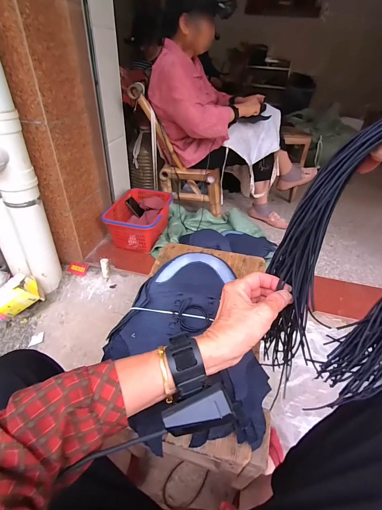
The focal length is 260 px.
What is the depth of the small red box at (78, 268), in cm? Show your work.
Edges: (68, 266), (86, 272)
Actual span ≈ 8.4 cm
Apparent span = √((86 − 68)² + (272 − 266)²) = 19 px
Depth = focal length × actual span ÷ apparent span = 260 × 8.4 ÷ 19 = 114.9 cm
